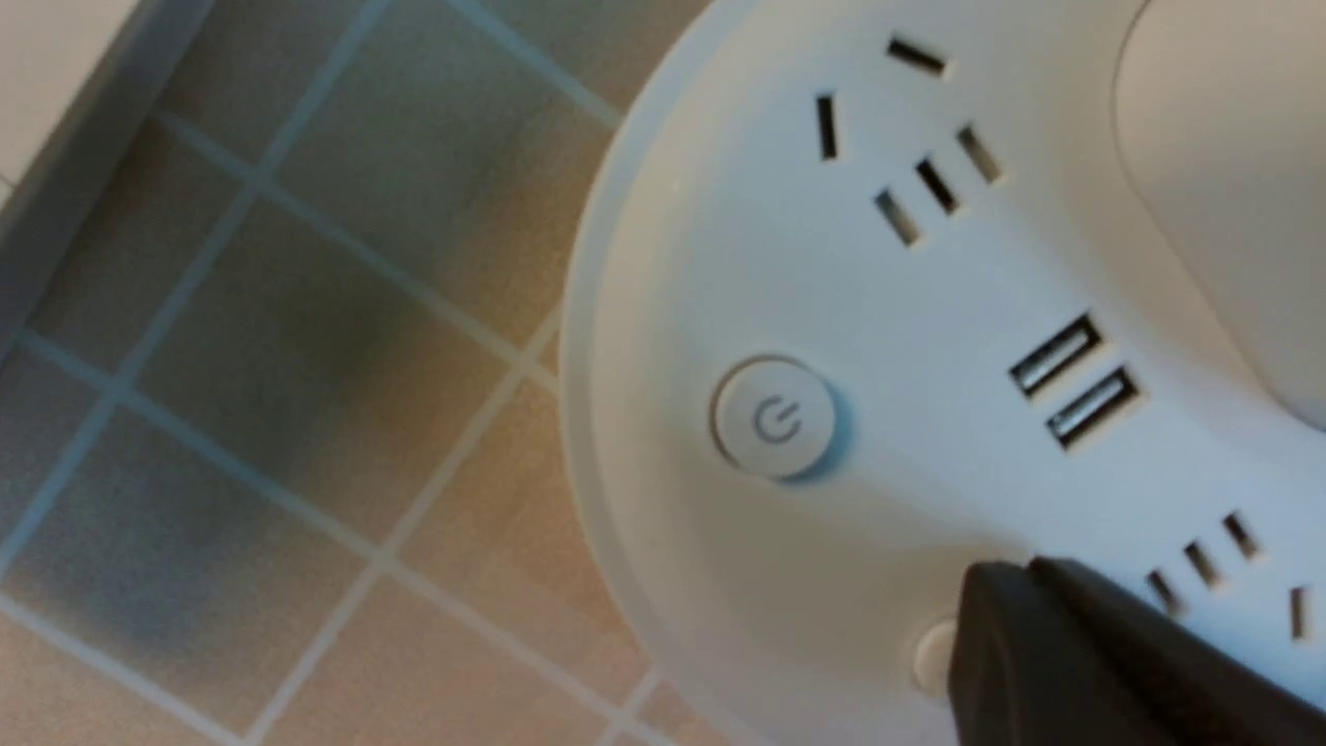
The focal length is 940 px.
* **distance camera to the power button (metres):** 0.118
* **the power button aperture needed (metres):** 0.016
